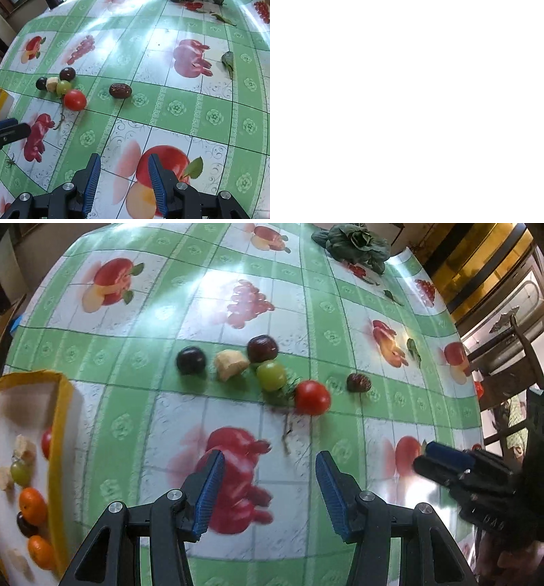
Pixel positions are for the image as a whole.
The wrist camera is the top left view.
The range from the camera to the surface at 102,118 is 8 inches.
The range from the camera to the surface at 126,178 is 6 inches.
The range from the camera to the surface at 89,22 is 13 inches.
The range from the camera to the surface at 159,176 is 3 inches.
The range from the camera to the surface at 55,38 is 13 inches.
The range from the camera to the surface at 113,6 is 13 inches.
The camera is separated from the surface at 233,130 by 6 inches.
